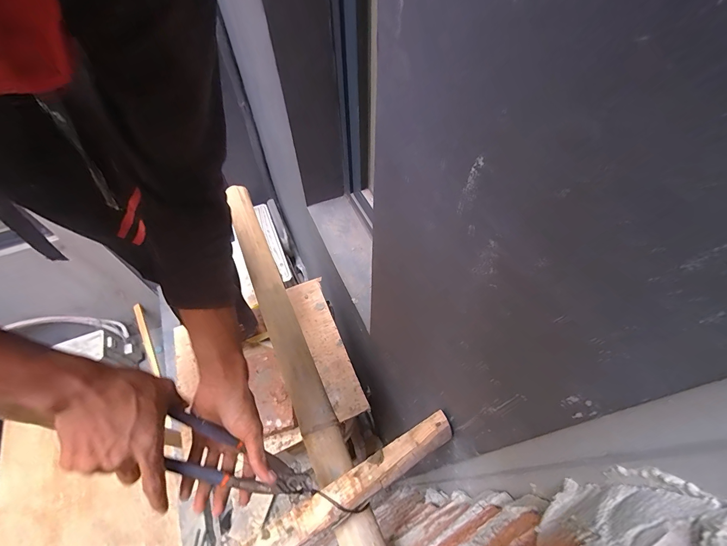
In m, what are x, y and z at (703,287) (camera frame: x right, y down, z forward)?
(0.126, 0.005, 0.117)

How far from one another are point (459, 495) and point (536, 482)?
0.238 metres

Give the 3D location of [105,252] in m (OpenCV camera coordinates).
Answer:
(-1.642, -0.130, 2.011)

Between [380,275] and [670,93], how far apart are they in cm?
41.0

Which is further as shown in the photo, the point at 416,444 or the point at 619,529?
the point at 416,444

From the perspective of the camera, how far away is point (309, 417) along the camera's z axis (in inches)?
19.20

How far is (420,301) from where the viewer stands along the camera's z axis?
378mm

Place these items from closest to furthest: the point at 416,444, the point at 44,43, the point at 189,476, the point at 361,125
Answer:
the point at 44,43, the point at 189,476, the point at 416,444, the point at 361,125

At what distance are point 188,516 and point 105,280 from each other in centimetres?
152.0

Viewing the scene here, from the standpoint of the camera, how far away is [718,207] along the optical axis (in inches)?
4.22

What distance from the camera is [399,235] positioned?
0.364m

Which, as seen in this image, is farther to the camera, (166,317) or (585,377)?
(166,317)

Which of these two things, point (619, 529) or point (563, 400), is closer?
point (619, 529)

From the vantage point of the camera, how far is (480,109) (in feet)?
0.596

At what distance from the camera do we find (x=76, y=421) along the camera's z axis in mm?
273

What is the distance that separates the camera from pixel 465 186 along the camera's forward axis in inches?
8.71

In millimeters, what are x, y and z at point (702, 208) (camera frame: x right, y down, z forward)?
(119, -23, 111)

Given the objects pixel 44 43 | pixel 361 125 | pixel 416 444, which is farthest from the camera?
pixel 361 125

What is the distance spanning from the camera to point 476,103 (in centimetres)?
18.3

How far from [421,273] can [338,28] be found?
605mm

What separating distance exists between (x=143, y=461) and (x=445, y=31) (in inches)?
16.27

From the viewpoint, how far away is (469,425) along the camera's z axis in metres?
0.379

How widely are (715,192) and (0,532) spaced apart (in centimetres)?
252.4
